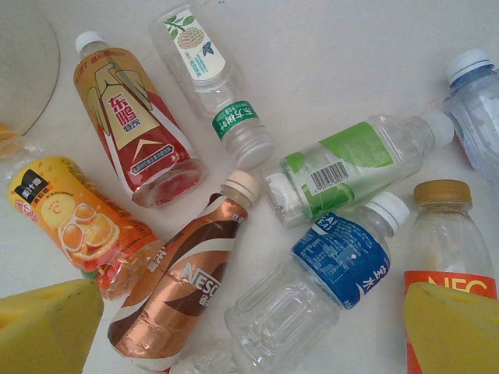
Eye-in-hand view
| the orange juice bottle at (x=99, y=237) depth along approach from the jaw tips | 0.120 m. |
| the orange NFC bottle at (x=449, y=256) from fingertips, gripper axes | 0.142 m to the right, 0.070 m down and 0.104 m forward. |
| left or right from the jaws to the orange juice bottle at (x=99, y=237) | Left. |
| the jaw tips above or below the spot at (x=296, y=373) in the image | Above. |
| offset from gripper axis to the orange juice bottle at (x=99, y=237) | 0.115 m to the left and 0.066 m down. |
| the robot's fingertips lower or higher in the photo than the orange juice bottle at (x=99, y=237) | Lower. |
